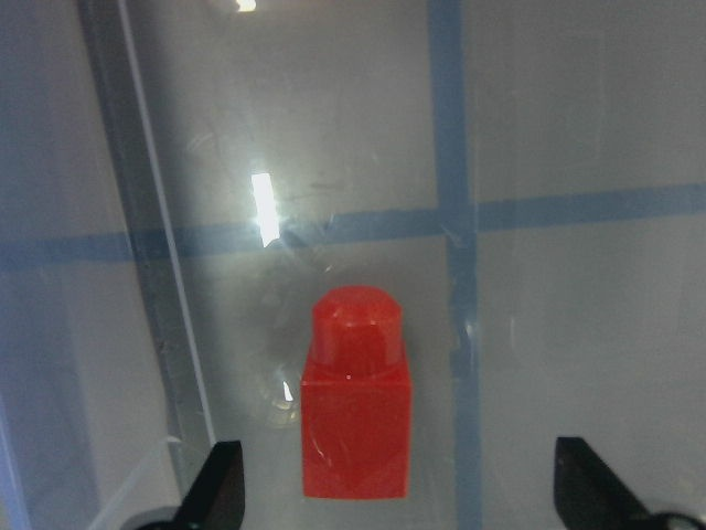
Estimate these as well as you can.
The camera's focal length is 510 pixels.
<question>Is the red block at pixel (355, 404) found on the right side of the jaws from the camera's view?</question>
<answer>No</answer>
